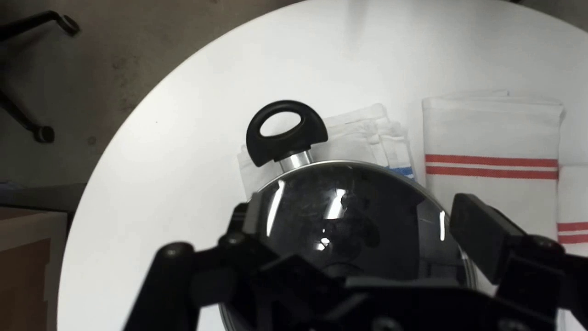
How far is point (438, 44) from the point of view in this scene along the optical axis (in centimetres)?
42.6

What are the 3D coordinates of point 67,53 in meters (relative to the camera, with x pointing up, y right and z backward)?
(0.445, -0.895, -1.323)

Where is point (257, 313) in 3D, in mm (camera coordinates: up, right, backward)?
(-44, -12, -102)

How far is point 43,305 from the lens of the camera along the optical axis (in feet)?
3.672

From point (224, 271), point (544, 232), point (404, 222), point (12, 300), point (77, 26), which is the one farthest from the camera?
point (77, 26)

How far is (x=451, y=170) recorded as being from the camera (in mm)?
417

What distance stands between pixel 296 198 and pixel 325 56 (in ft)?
0.677

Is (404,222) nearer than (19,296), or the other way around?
(404,222)

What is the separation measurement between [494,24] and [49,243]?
1.381 m

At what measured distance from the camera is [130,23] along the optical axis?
4.221 feet

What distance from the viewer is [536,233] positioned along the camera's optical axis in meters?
0.408

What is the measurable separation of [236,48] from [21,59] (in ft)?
4.519

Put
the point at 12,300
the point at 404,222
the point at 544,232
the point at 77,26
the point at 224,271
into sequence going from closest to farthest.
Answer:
the point at 224,271
the point at 404,222
the point at 544,232
the point at 12,300
the point at 77,26

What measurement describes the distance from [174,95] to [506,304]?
470 mm

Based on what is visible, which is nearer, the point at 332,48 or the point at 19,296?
the point at 332,48

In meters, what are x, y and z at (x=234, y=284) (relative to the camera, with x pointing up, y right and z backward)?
(-0.040, -0.021, -0.115)

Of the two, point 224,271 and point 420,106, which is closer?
point 224,271

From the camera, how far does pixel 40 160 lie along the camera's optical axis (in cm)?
134.3

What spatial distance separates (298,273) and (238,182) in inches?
14.89

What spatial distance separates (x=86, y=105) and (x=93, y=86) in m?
0.081

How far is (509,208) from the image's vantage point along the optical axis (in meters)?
0.411

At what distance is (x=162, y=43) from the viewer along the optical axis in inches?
49.85

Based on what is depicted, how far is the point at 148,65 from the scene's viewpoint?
4.179 ft
